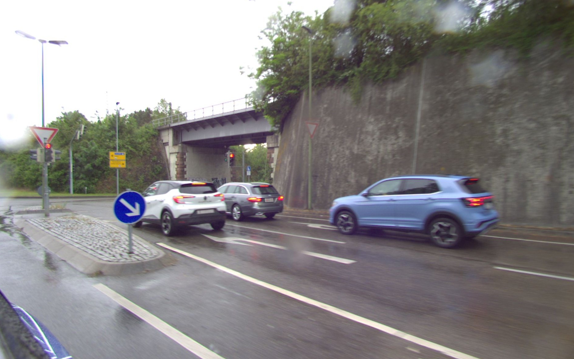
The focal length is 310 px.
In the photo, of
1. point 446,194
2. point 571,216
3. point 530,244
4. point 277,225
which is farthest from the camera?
point 277,225

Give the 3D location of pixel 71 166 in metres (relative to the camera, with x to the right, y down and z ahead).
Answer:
(-22.58, -1.37, 31.74)

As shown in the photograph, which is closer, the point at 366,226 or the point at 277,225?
the point at 366,226

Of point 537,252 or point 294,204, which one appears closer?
point 537,252

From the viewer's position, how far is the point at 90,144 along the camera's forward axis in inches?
1361

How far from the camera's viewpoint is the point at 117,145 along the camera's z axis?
124 ft

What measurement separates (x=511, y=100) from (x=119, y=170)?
129 ft

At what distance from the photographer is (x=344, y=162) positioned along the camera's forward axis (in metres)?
13.0

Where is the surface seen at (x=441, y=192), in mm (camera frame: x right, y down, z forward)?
(3354, 269, 6696)

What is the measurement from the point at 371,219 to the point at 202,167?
36674 millimetres

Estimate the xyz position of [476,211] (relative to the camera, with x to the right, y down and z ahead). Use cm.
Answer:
(385, 63, 626)

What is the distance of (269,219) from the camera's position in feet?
40.7

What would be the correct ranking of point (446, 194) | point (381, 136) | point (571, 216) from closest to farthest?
point (446, 194), point (571, 216), point (381, 136)

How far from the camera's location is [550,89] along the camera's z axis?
8625 mm

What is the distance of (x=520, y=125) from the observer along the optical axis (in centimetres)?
891

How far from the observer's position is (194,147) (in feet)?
140

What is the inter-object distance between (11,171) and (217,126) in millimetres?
25836

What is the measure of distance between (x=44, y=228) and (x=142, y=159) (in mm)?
32848

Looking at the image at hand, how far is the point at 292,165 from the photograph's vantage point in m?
15.6

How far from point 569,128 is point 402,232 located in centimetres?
539

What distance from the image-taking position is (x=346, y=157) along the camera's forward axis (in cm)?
1302

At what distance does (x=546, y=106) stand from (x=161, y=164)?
40.4m
